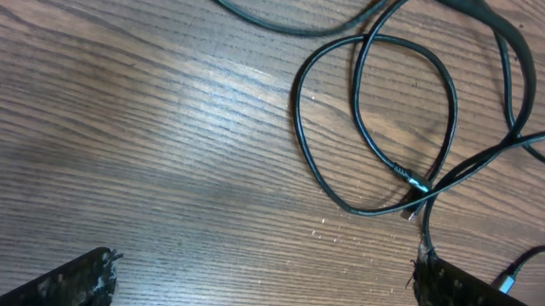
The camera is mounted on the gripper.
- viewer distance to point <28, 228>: 16cm
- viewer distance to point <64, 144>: 16cm
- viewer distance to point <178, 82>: 18cm
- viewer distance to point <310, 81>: 20cm
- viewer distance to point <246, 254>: 21cm
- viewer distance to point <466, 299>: 7cm
